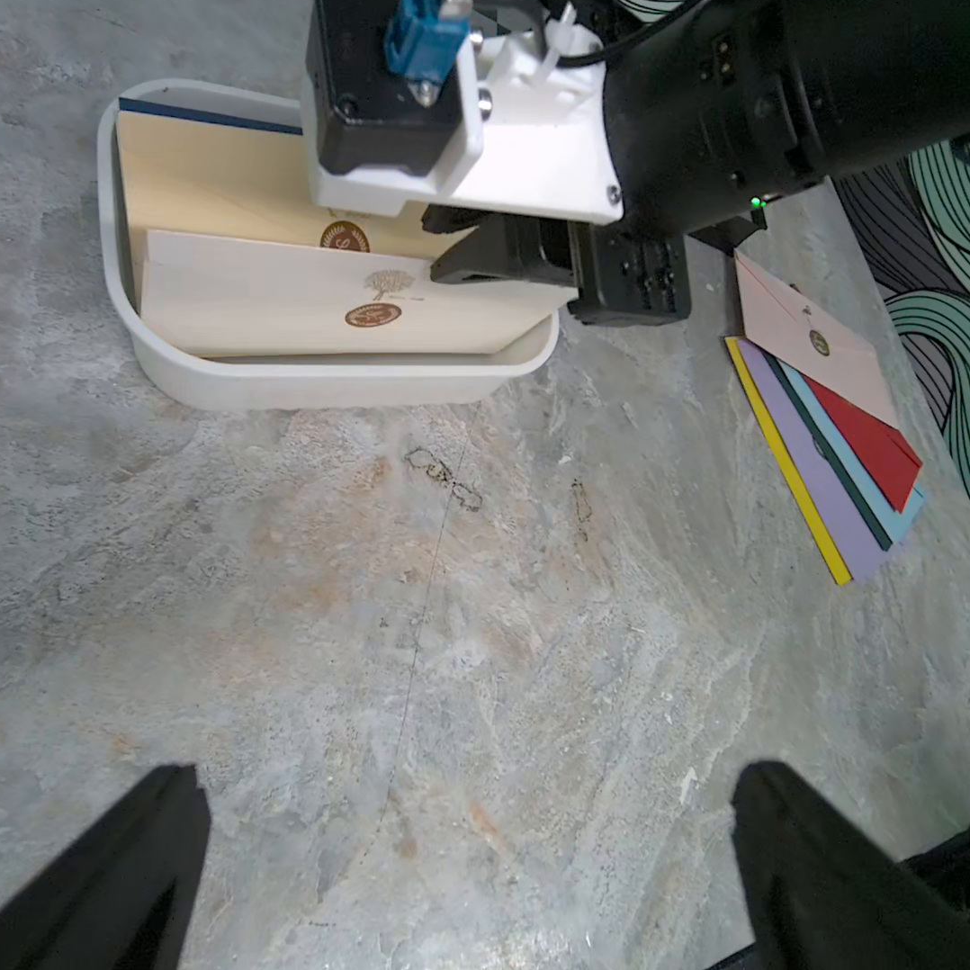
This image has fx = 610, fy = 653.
Which direction and how far sideways to align the fingertips with the white storage box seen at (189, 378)? Use a full sentence. The left/right displacement of the white storage box relative to the tool tip is 129 millimeters to the left.
How should the jaws travel relative to themselves to get to the cream envelope seen at (231, 295)? Use a full sentence. Relative to the gripper's fingertips, the cream envelope seen at (231, 295) is positioned 102 millimeters to the left, 23 millimeters up and 198 millimeters forward.
